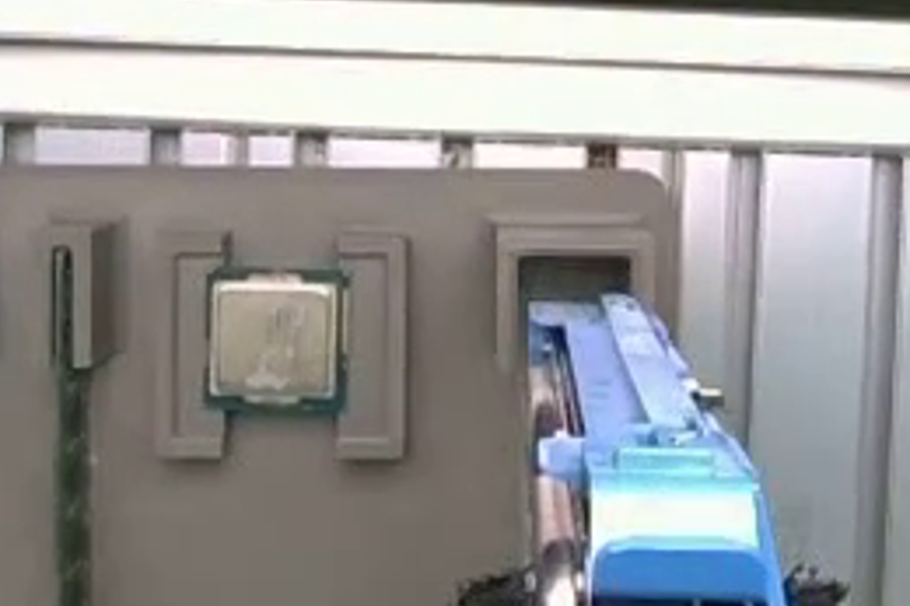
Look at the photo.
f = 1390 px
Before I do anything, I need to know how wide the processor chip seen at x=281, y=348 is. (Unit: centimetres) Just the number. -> 3.4
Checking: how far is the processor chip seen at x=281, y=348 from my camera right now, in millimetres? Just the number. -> 360
